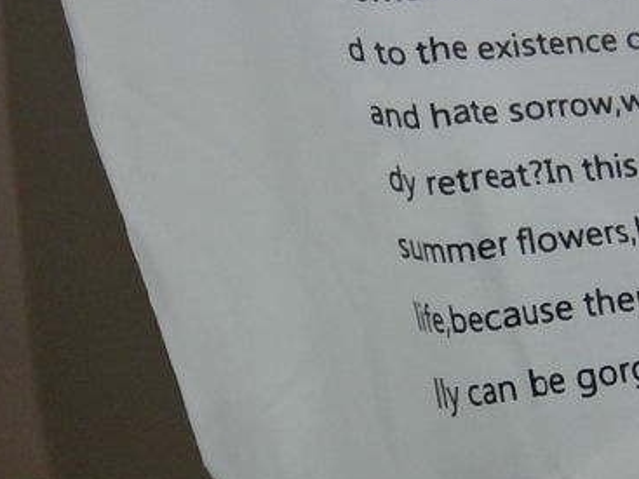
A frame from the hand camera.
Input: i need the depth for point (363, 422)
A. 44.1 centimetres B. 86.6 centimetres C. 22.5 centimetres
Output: C. 22.5 centimetres
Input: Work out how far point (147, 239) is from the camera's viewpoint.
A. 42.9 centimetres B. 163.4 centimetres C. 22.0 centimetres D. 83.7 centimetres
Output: C. 22.0 centimetres
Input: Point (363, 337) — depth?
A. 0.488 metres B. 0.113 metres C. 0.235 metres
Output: C. 0.235 metres
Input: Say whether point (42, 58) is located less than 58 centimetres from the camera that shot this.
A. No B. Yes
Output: B. Yes
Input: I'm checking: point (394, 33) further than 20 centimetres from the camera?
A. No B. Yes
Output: B. Yes
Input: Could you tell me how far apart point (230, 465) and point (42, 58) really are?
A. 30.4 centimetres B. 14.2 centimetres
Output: B. 14.2 centimetres
